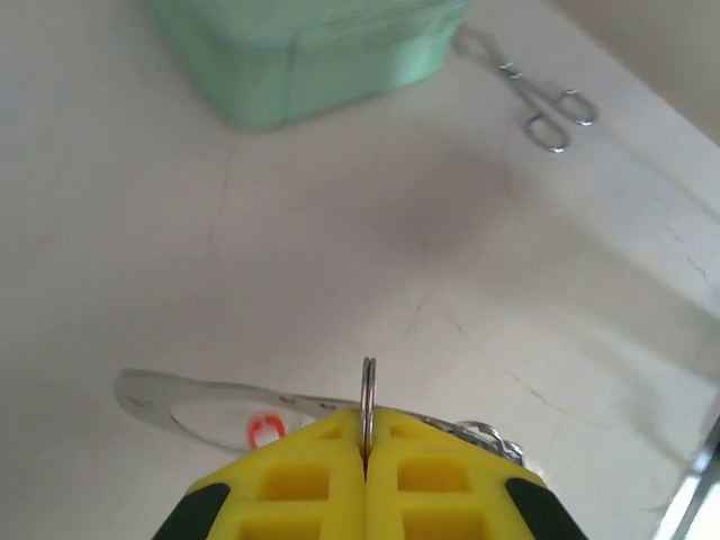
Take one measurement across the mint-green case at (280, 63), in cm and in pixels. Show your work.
True size ≈ 24.1 cm
Edges: (185, 63), (441, 63)
Apparent size = 441 - 185 = 256 px
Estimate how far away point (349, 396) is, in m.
0.297
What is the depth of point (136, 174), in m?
0.334
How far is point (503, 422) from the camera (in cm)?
31.3
